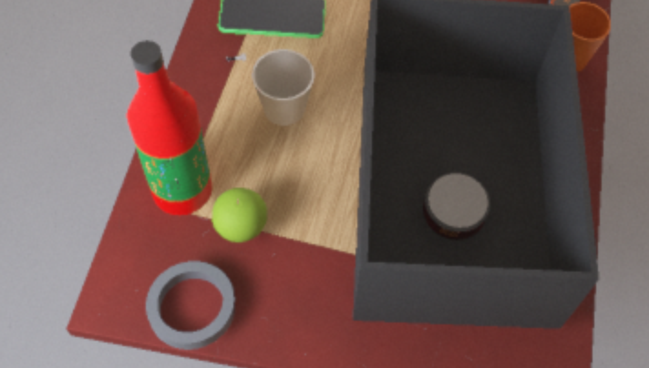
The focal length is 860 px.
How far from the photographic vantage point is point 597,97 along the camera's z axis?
1.233 m

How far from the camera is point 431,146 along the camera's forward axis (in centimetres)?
118.6

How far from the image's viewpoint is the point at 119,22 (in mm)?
2333

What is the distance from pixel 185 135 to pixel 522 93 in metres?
0.511

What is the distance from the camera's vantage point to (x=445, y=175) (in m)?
1.126

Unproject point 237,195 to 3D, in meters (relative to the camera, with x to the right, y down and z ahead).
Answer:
(-0.105, 0.014, 1.082)

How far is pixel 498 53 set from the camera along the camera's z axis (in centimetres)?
118.5

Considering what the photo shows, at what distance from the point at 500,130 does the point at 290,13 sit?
35.5 cm

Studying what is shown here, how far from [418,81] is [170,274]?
0.439 m

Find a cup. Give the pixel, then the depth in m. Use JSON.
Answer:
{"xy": [587, 26], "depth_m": 1.226}

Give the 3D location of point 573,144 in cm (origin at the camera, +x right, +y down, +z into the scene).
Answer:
(30.0, -4.7, 101.9)

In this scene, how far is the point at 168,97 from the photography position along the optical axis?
94.3cm

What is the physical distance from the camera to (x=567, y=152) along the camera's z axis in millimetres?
1043

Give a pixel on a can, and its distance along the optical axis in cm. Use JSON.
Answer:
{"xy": [456, 206], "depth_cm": 110.5}

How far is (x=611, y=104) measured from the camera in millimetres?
2242

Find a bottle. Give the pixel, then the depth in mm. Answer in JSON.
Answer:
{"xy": [168, 135], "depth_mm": 968}
